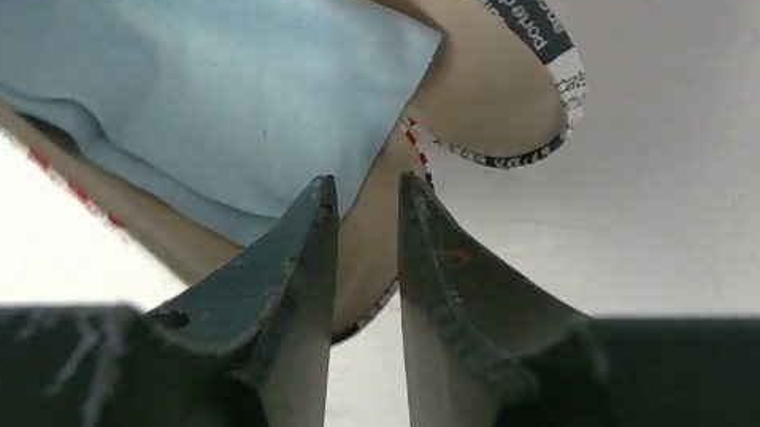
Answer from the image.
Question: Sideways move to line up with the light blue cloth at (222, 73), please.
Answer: 3.1 centimetres left

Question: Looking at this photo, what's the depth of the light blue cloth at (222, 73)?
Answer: 15.5 centimetres

